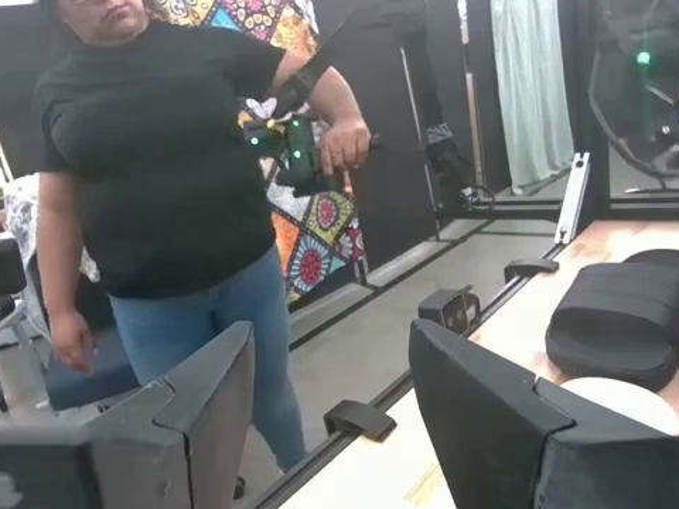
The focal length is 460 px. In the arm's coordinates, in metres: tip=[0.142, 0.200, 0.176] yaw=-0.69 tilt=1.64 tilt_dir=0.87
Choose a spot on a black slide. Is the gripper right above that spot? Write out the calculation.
Black slide: pixel (633, 301)
Going straight down, the gripper lands: below the picture
Gap right in the picture ≈ 0.249 m
Gap up in the picture ≈ 0.252 m
Picture right, in the arm's axes = (cos(yaw), sin(yaw)) = (cos(-0.69), sin(-0.69)) = (0.771, -0.637)
Picture up, in the arm's axes = (-sin(yaw), cos(yaw)) = (0.637, 0.771)
Move = gap right × picture right + gap up × picture up = 0.249 × (0.771, -0.637) + 0.252 × (0.637, 0.771) = (0.353, 0.036) m
Goal = tip + move = (0.142, 0.200) + (0.353, 0.036) = (0.495, 0.236) m
Length of the move = √(0.353² + 0.036²) = 0.355 m
Lined up (within 0.02 m)? 0.355 ≥ 0.02, so no
